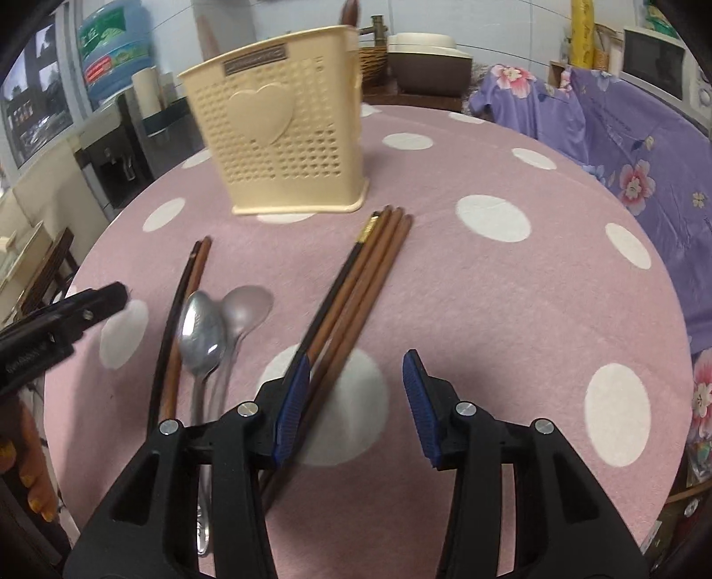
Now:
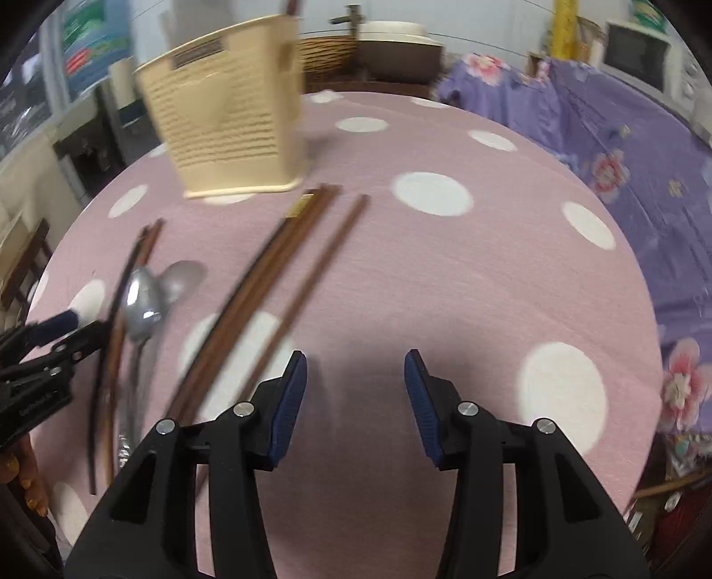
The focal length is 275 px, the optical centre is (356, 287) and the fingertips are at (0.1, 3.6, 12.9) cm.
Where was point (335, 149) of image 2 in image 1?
[388, 168]
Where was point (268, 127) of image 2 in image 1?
[331, 144]
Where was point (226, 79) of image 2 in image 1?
[286, 90]
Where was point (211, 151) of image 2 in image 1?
[266, 166]
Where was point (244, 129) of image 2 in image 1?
[305, 144]
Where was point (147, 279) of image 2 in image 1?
[205, 304]
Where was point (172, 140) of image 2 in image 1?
[221, 152]
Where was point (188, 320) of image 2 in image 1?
[261, 352]
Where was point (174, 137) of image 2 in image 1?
[223, 150]
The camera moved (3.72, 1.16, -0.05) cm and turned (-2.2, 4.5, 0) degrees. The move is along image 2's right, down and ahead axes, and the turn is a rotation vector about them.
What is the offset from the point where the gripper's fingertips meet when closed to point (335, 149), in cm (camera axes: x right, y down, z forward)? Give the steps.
In image 1: (388, 168)
Lens distortion: too large to triangulate
Depth by eye ≈ 28.0 cm
Right of the camera ≈ -2.3 cm
Down from the camera ≈ -15.5 cm
From the fingertips = (right, down, depth) − fingertips = (-2.3, -15.5, 28.0) − (0.1, 3.6, 12.9) = (-2.4, -19.1, 15.1) cm
Between the fingers? no
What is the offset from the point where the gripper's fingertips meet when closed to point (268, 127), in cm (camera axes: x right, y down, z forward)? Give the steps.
In image 1: (331, 144)
Lens distortion: too large to triangulate
Depth by eye ≈ 18.1 cm
Right of the camera ≈ -6.9 cm
Down from the camera ≈ -12.6 cm
From the fingertips = (right, down, depth) − fingertips = (-6.9, -12.6, 18.1) − (0.1, 3.6, 12.9) = (-7.0, -16.2, 5.2) cm
Between the fingers? no
